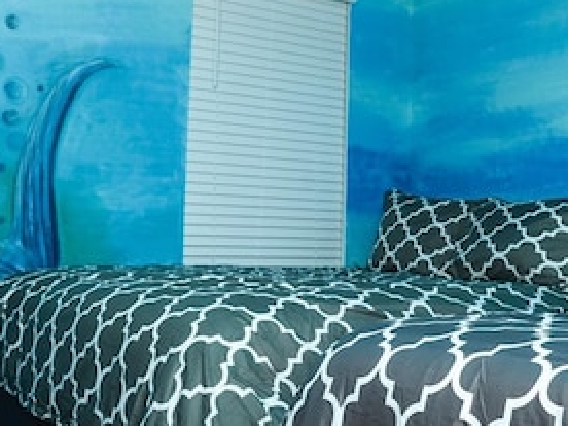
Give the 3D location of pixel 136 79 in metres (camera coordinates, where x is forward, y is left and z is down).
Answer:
(3.64, 0.61, -0.56)

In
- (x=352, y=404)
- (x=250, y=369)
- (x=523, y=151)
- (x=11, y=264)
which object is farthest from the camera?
(x=523, y=151)

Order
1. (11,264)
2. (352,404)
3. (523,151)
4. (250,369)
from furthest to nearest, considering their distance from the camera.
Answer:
(523,151) → (11,264) → (250,369) → (352,404)

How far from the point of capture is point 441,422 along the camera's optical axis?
1.29 m

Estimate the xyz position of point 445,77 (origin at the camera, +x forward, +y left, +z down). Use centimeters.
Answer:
(435, -80, -67)

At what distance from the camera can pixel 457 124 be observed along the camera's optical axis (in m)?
4.26

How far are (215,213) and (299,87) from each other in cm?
76

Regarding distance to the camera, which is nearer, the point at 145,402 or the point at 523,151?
the point at 145,402

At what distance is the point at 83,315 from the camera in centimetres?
226

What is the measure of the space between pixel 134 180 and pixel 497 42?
5.88 ft

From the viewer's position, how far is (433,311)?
213cm

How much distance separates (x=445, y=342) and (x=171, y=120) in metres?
2.51

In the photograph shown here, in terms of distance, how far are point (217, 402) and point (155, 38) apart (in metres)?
2.31

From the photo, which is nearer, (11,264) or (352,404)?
(352,404)

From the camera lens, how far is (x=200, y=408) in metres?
1.71

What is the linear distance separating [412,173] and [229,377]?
2.92 meters

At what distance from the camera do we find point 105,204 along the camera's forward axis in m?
3.56

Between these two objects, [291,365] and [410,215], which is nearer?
[291,365]

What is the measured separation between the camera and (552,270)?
3.04m

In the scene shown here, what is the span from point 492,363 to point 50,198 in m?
2.46

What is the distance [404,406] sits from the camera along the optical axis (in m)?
1.35

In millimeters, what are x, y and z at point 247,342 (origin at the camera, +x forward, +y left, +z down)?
(1805, 74, 264)

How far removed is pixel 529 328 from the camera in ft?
5.09
